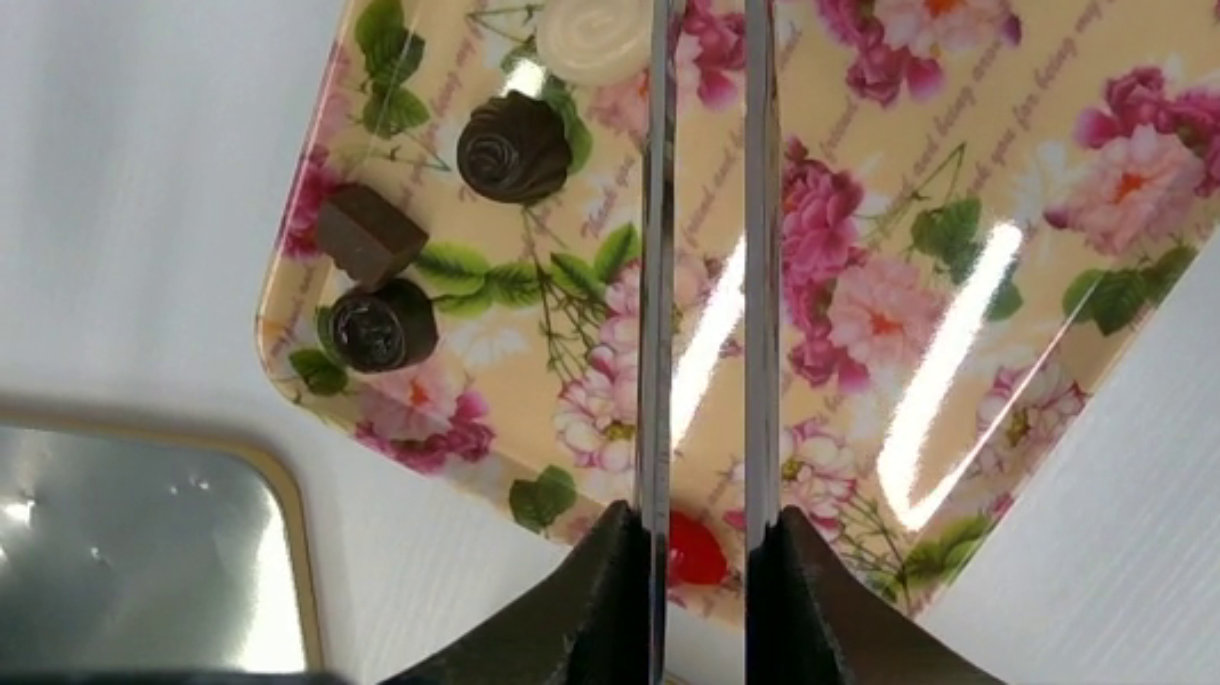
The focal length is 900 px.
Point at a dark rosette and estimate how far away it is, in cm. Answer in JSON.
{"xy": [515, 147], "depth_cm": 22.5}
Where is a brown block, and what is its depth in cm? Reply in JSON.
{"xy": [371, 229], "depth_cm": 23.7}
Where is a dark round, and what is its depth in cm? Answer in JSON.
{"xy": [382, 325], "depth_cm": 25.1}
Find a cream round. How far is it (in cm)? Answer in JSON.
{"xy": [592, 23], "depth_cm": 21.7}
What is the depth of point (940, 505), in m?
0.264
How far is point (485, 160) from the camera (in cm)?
22.6
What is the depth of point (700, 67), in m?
0.226
